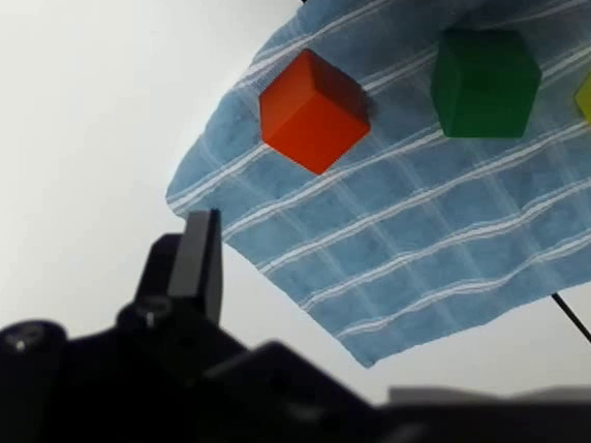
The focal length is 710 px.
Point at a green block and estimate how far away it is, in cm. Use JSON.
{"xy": [486, 70], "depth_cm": 41.7}
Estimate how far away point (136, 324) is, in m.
0.113
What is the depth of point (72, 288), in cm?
61.8
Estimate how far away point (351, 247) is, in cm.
57.9
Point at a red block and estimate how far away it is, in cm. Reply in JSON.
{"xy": [311, 101], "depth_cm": 42.5}
